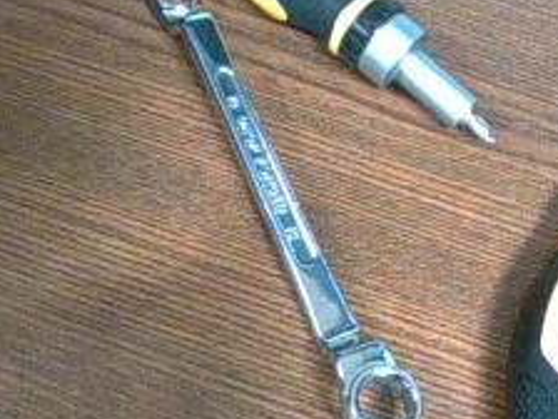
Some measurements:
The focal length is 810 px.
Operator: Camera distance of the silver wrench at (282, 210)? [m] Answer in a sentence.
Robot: The silver wrench at (282, 210) appears at a camera distance of 0.222m.
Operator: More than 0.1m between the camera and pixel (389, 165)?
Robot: yes
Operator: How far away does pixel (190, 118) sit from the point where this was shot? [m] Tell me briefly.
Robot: From the lens, pixel (190, 118) is about 0.246m away.
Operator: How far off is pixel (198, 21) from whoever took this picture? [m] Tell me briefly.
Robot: The camera's distance to pixel (198, 21) comes out to 0.254m.
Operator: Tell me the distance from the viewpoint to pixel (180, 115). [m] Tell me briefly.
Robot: Pixel (180, 115) has a depth from the camera of 0.246m.
